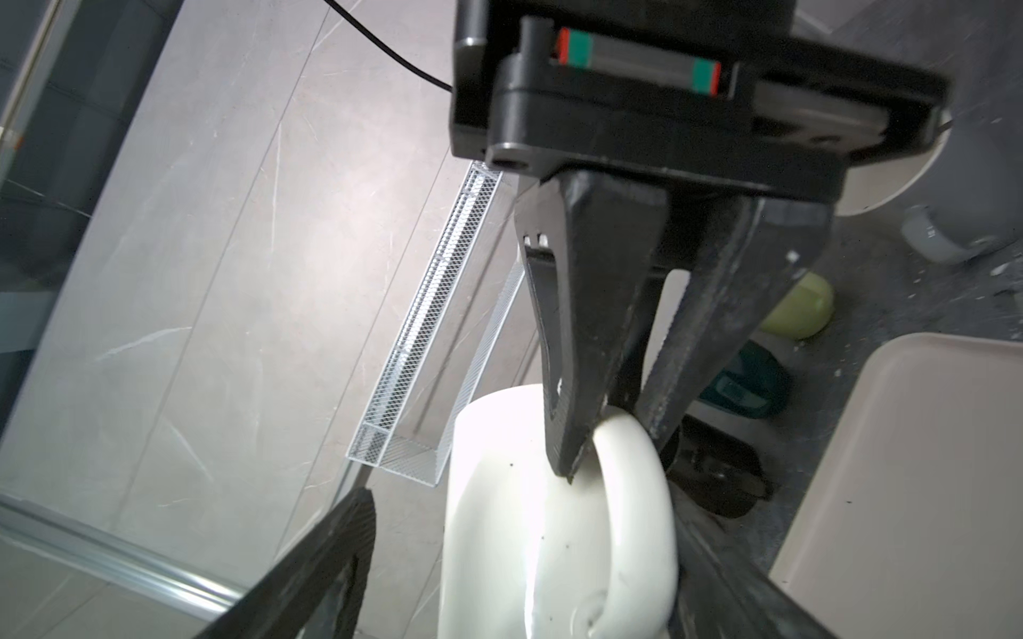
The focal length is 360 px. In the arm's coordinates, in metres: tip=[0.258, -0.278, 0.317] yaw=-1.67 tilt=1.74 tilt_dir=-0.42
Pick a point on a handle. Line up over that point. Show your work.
Handle: at (636, 469)
Going straight down, the gripper lands at: (578, 545)
Error right in the picture ≈ 0.028 m
Error up in the picture ≈ -0.010 m (as if seen from straight overhead; perspective puts the point's pixel above the landing spot)
Picture right, in the arm's axes = (cos(yaw), sin(yaw)) = (cos(-1.67), sin(-1.67)) = (-0.099, -0.995)
Picture up, in the arm's axes = (-sin(yaw), cos(yaw)) = (0.995, -0.099)
Move = error right × picture right + error up × picture up = 0.028 × (-0.099, -0.995) + (-0.010) × (0.995, -0.099) = (-0.013, -0.027) m
New position = tip + move = (0.258, -0.278) + (-0.013, -0.027) = (0.245, -0.305) m
Length of the move = √((-0.013)² + (-0.027)²) = 0.030 m
Lined up before the move (within 0.02 m)? 0.030 ≥ 0.02, so no
